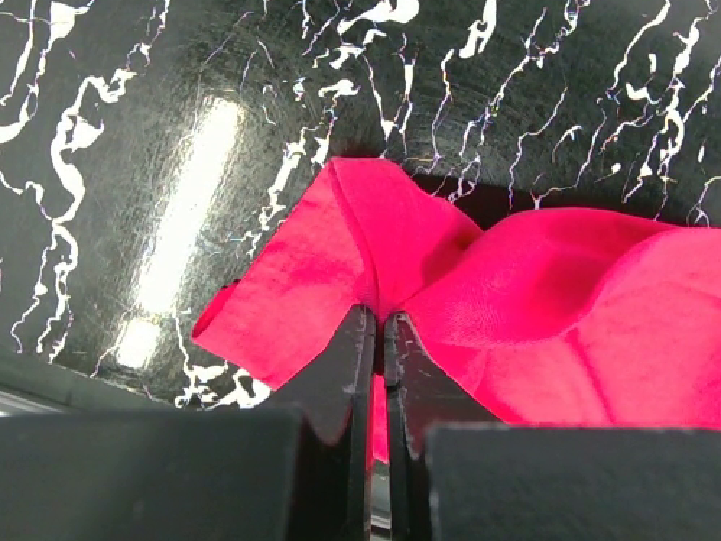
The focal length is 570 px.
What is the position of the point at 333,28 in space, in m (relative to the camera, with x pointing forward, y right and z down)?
(0.320, -0.016, -0.140)

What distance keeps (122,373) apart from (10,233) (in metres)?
0.106

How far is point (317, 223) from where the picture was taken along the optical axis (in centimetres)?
33.9

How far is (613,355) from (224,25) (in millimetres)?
328

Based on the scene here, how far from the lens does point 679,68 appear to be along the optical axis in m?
0.338

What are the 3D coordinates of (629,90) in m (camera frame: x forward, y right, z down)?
(0.339, 0.169, -0.113)

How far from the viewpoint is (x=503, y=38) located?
32.7cm

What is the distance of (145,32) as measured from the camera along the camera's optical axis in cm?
31.5

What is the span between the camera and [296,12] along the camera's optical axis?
1.039 ft

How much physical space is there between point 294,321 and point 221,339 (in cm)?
4.5

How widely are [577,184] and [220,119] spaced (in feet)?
0.735

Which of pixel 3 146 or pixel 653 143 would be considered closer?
pixel 3 146

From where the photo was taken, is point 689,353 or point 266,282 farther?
point 689,353

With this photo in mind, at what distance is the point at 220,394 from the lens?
1.221ft

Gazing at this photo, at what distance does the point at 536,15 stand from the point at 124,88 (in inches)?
9.61

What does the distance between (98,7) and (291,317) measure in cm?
20.5

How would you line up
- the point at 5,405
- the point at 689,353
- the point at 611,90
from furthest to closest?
the point at 689,353 → the point at 5,405 → the point at 611,90

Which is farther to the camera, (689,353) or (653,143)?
(689,353)

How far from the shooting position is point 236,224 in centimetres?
34.5

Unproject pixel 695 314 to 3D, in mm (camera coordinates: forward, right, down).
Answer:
(376, 231, 31)

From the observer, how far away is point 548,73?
0.334 m

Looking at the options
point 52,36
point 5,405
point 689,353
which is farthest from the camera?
point 689,353

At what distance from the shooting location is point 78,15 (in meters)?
0.311
